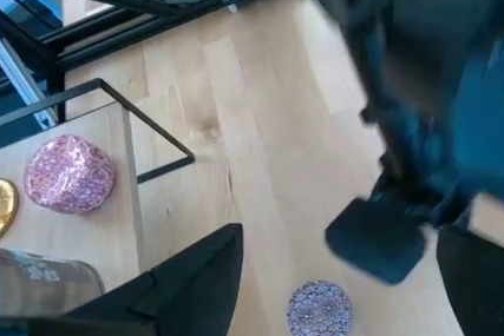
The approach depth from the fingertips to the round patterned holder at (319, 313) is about 7.9 in.
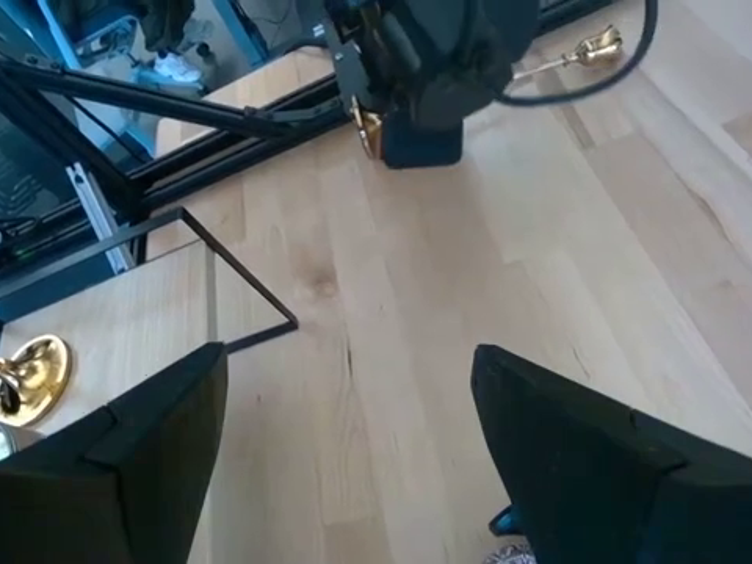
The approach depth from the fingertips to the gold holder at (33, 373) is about 8.6 in.
